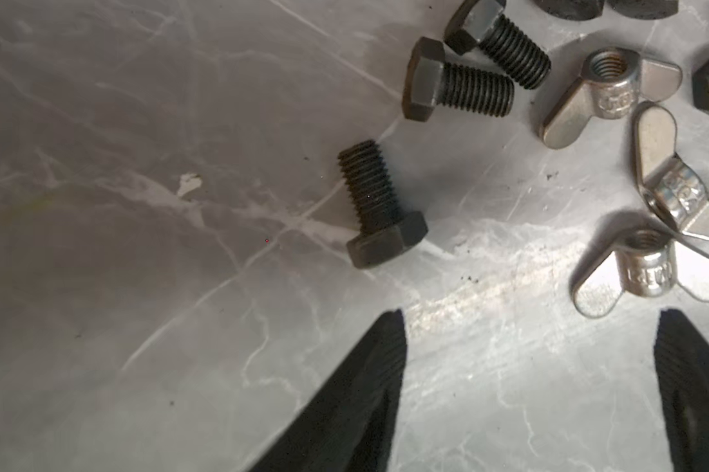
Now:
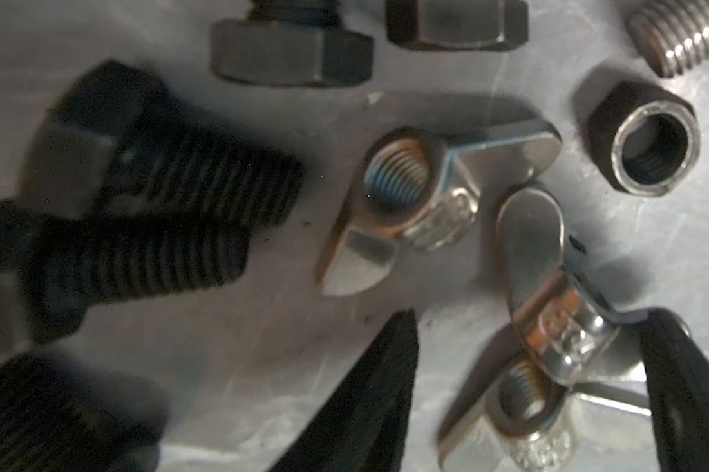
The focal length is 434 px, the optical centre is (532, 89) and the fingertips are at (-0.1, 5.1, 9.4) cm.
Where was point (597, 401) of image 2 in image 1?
[689, 252]
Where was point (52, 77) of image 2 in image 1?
out of view
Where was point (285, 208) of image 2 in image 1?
[537, 81]
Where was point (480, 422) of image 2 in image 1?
[608, 257]
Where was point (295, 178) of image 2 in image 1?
[547, 63]
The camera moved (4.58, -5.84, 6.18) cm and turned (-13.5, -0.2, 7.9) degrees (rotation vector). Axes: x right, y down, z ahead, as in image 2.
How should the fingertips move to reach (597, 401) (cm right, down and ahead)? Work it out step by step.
Match in image 1: (689, 252)
Lens distortion: small
With the camera's turn undone = (689, 252) rotated by (13.5, 0.2, -7.9) degrees = (696, 122)
Disparity in y = 122 - 401 = -279 px
Pixels from centre = 122 - 89 = 33 px
Depth = (focal length × move down - pixels from centre × move ahead) / disparity = (434 × (-5.84) - 33 × 6.18) / (-279) = (-2534.56 - 203.94) / (-279) = -2738.5 / (-279) = 9.8 cm
Right of the camera ≈ 1.5 cm
Down from the camera ≈ 6.6 cm
Offset = (right, down, depth) - fingertips = (1.5, 6.6, 9.8) - (-0.1, 5.1, 9.4) = (1.6, 1.5, 0.4) cm
Would the fingertips close on that exact spot? maybe
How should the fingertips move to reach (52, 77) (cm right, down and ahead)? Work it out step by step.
Match in image 1: out of view, so can't triangulate
Estimated depth ≈ 7.6 cm
Right of the camera = (x - centre x) × depth / focal length = (52 - 532) × 7.6 / 434 = -8.4 cm
Down from the camera = (y - centre y) × depth / focal length = (77 - 89) × 7.6 / 434 = -0.2 cm
Offset = (right, down, depth) - fingertips = (-8.4, -0.2, 7.6) - (-0.1, 5.1, 9.4) = (-8.3, -5.3, -1.8) cm
Would the fingertips close on that exact spot? no
